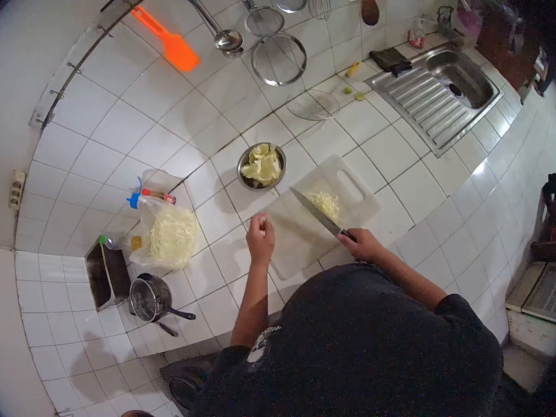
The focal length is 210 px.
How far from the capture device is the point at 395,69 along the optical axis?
0.649m

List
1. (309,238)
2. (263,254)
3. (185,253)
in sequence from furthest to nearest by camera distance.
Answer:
(185,253), (309,238), (263,254)

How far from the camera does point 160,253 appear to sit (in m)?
0.682

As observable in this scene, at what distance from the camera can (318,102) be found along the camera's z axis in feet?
2.325

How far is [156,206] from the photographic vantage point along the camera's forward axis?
629 millimetres

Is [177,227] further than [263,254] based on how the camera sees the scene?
Yes

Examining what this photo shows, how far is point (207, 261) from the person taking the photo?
28.45 inches

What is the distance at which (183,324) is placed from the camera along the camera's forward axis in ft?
2.300

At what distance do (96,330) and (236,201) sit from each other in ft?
3.464

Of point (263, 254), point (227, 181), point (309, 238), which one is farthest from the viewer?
point (227, 181)

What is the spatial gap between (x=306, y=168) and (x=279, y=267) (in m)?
0.325

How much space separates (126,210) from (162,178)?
0.667ft

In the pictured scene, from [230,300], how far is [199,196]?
1.368 ft

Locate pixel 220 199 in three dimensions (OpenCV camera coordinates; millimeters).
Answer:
(-211, -34, 766)

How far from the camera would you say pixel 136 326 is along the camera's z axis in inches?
30.94

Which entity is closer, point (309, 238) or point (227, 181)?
point (309, 238)

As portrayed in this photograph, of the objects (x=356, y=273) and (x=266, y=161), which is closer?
(x=356, y=273)

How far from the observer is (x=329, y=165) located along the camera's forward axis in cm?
66.4

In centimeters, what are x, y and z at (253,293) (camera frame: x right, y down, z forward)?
(-6.0, 21.6, 51.2)

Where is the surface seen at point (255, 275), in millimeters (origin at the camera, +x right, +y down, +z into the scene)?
(-57, 177, 543)

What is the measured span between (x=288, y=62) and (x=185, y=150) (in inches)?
18.68

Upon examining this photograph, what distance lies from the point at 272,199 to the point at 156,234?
463 mm

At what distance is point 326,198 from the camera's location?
629 millimetres
